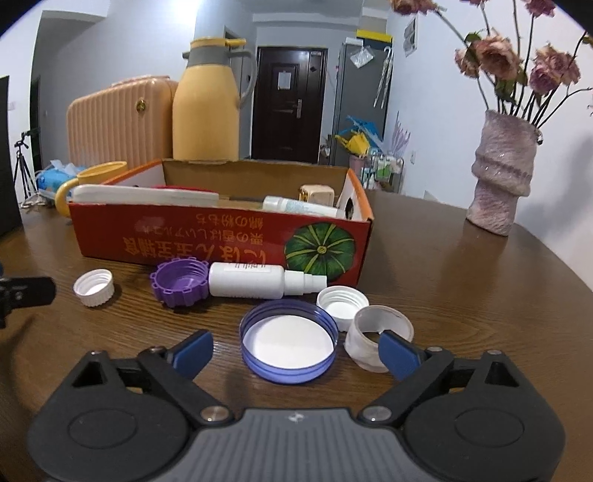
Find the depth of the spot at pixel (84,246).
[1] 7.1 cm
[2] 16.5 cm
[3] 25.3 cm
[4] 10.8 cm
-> 3
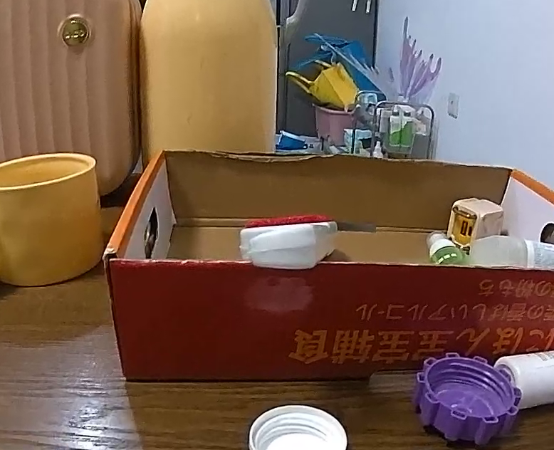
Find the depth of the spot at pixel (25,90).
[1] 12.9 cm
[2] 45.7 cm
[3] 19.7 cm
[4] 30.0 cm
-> 2
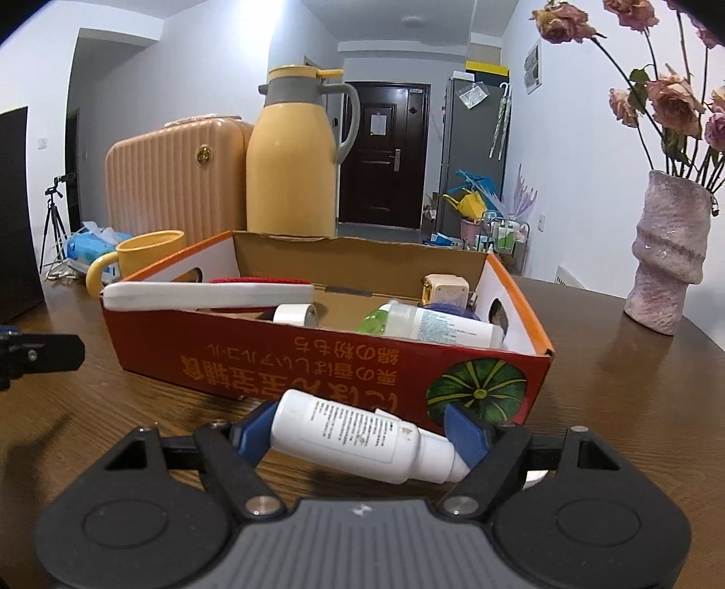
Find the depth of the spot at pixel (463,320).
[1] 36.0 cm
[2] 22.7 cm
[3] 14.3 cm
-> 2
